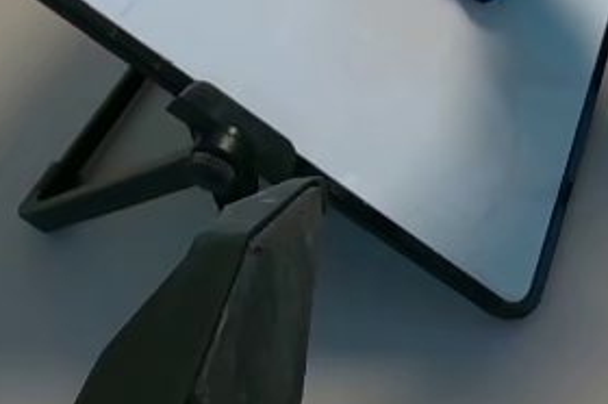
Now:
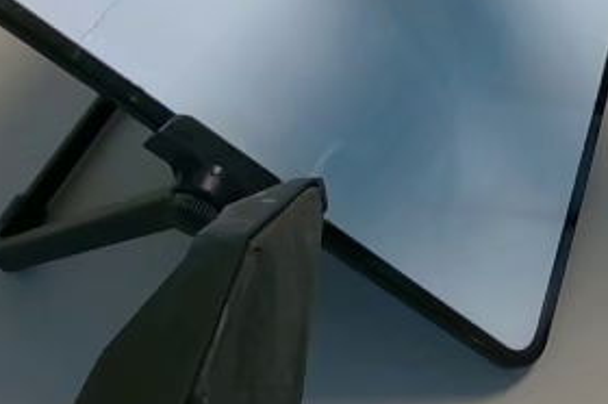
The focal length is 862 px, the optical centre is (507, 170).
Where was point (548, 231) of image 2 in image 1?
[543, 202]
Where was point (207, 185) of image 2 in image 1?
[224, 144]
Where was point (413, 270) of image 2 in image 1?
[414, 228]
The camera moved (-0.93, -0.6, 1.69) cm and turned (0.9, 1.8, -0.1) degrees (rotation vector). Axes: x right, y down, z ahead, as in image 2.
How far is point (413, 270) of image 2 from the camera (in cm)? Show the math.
In image 1: (414, 228)
Lens distortion: small
Corrected for the turn = (414, 228) rotated by (-0.9, -1.8, 0.1) degrees = (386, 242)
Parallax in y = 242 - 270 = -28 px
Pixels from centre = 242 - 170 = 72 px
Depth = (focal length * move down - pixels from centre * move ahead) / parallax = (862 * (-0.6) - 72 * 1.69) / (-28) = (-517.2 - 121.68) / (-28) = -638.88 / (-28) = 22.8 cm
